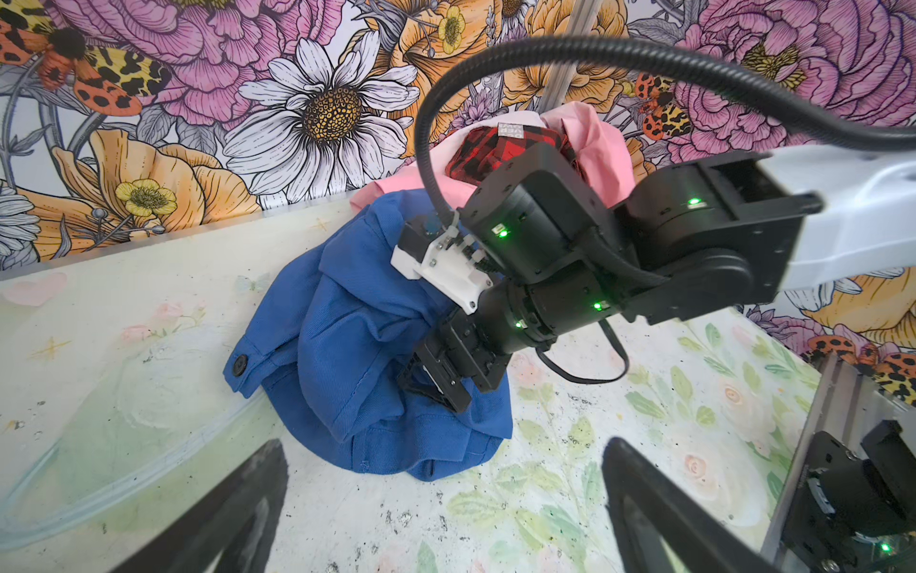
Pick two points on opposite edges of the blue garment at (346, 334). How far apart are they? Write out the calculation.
True span ≈ 24.1 cm
Edges: (310, 250), (404, 470)
Span in pixels = sqrt((404 - 310)^2 + (470 - 250)^2) = 239 px
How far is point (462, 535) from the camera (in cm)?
30.4
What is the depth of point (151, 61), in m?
0.37
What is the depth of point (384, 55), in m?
0.53
